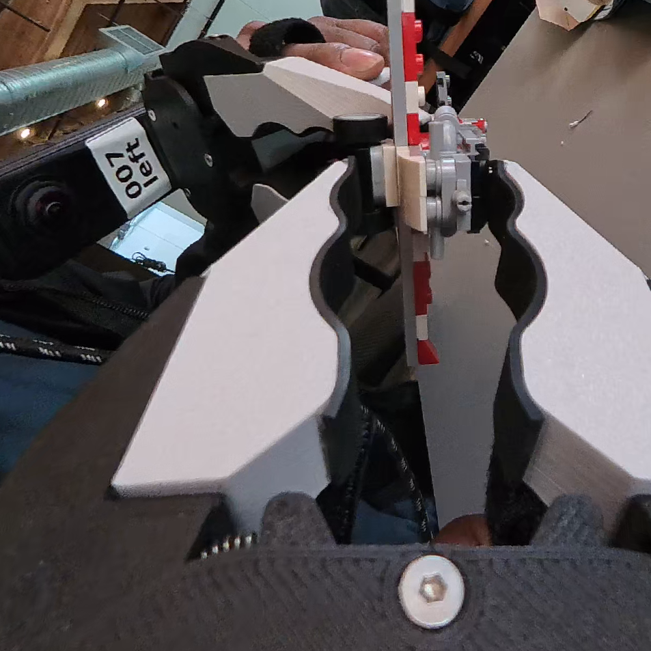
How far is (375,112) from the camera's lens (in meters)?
0.164

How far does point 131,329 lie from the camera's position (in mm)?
368

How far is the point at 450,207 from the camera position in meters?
0.124

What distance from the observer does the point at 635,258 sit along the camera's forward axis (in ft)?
0.781

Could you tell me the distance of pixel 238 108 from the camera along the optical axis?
20.8 cm

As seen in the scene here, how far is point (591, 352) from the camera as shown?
76mm

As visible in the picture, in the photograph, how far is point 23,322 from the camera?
32.6 cm

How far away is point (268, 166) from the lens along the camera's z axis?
25.0cm

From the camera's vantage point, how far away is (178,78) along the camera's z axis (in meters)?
0.230
